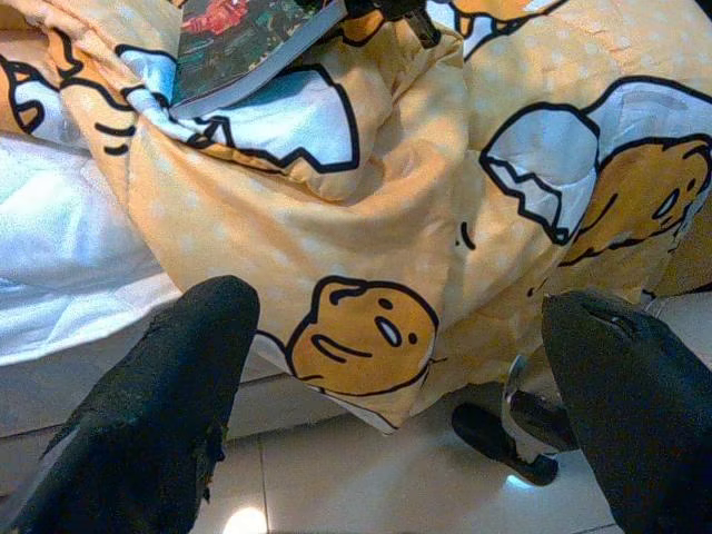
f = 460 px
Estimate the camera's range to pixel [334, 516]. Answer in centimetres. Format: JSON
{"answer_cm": 74.2}
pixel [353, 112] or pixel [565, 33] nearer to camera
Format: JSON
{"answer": "pixel [353, 112]"}
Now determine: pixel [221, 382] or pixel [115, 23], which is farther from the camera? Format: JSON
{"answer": "pixel [115, 23]"}
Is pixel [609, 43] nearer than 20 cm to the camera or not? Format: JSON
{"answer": false}
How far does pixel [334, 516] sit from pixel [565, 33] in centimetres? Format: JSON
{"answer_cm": 72.9}
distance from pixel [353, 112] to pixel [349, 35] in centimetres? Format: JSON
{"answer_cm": 6.8}
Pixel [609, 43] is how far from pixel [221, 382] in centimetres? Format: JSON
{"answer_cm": 40.9}
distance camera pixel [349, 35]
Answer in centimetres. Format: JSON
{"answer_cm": 32.6}
